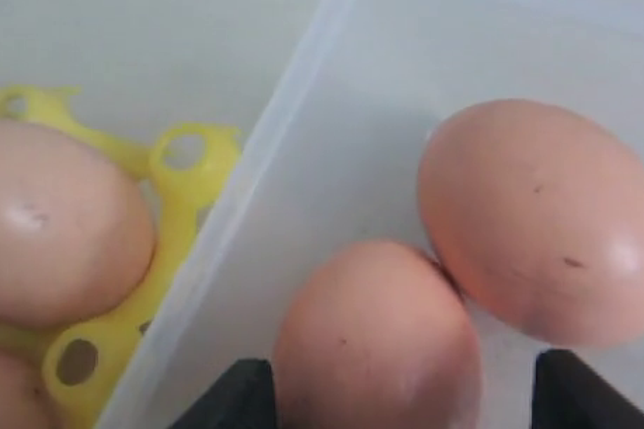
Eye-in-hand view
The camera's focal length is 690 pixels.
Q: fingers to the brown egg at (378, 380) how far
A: 6 millimeters.
